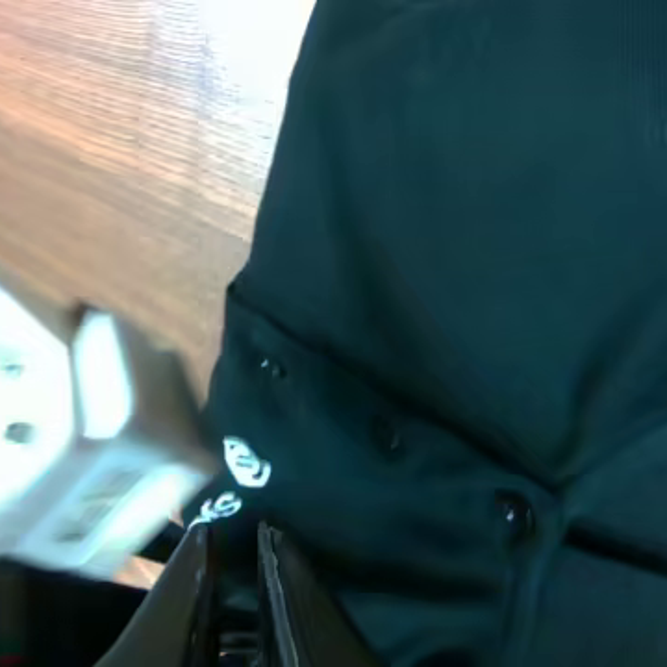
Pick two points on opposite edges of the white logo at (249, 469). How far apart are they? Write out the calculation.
Actual size ~ 2.0 cm
Opposite edges: (225, 449), (264, 482)
Apparent size = sqrt((264 - 225)**2 + (482 - 449)**2) = 51 px
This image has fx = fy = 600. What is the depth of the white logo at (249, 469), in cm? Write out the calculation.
Depth = focal length * actual size / apparent size = 600 * 2.0 / 51 = 23.5 cm
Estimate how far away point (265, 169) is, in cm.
24.3
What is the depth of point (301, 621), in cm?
6.2
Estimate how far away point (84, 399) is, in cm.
11.2
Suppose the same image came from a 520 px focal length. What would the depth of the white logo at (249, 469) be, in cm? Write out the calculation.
Depth = focal length * actual size / apparent size = 520 * 2.0 / 51 = 20.4 cm
